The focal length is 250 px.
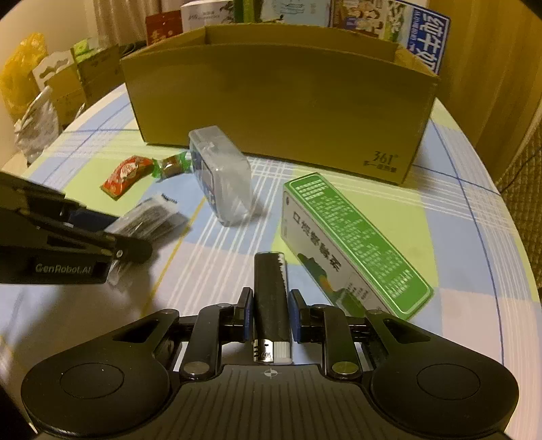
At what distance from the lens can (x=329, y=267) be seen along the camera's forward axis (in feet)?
0.513

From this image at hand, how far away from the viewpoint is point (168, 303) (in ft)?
0.570

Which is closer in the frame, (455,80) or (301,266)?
(301,266)

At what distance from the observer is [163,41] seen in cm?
25.6

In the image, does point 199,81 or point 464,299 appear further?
point 199,81

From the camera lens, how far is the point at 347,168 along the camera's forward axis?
0.855 ft

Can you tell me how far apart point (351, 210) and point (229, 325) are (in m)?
0.103

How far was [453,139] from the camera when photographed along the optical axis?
1.121 ft

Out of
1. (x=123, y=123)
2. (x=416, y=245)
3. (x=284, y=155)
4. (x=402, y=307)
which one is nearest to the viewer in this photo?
(x=402, y=307)

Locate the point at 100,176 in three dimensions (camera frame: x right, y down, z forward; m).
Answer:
(-0.221, -0.075, 0.270)

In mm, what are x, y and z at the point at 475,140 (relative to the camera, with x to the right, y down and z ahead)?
(689, -314, 600)

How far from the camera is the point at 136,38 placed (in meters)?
1.176

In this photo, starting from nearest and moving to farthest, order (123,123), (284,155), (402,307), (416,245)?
(402,307) → (416,245) → (284,155) → (123,123)

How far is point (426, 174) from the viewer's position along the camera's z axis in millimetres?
274

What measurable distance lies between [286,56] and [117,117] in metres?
0.369

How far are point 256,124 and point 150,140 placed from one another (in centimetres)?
15.7

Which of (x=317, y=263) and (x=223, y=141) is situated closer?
(x=317, y=263)

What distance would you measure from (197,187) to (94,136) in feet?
0.906

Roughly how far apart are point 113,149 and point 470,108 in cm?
91.4

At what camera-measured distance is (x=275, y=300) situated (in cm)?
14.0

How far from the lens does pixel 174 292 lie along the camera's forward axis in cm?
17.9

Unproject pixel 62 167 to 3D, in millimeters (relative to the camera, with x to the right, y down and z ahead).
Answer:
(-329, -106, 292)

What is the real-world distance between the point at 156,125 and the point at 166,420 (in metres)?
0.321
